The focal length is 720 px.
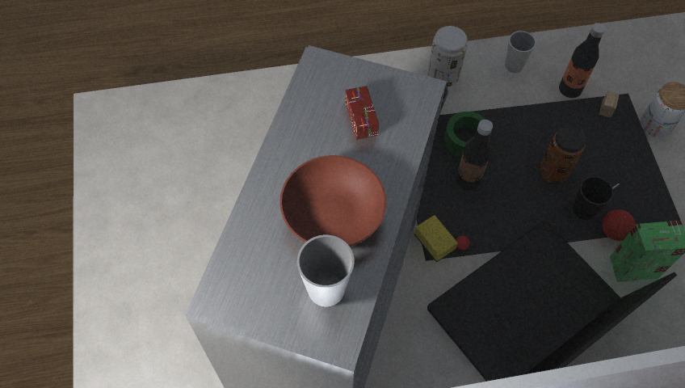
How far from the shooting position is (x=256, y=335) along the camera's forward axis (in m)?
1.001

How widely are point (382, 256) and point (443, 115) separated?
0.844 m

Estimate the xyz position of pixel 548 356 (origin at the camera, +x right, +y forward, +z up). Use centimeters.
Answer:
(42.7, 149.3, -33.7)

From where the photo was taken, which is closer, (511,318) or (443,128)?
(511,318)

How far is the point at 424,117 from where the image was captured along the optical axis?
1.182 m

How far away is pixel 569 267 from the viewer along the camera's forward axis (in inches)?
63.61

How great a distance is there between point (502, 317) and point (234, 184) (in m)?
0.689

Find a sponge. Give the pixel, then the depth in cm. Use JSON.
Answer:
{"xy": [435, 238], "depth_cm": 161.7}

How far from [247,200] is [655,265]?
939 mm

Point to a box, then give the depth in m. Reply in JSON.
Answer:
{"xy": [649, 250], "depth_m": 1.470}

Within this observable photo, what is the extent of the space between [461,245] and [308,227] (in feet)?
2.095

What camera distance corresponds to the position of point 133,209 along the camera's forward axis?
169.2 cm

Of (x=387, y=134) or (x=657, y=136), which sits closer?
(x=387, y=134)

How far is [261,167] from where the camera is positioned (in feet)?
3.717

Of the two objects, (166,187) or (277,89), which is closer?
(166,187)

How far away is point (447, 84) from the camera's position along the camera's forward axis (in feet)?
6.097

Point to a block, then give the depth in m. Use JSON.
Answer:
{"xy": [609, 104], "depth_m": 1.797}

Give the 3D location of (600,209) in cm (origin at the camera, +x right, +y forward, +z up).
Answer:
(58.8, 164.4, -3.6)

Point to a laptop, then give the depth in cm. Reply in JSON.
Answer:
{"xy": [532, 307], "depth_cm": 156.9}

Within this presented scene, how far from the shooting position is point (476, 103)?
184.9cm

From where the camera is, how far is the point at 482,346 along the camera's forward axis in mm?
1527
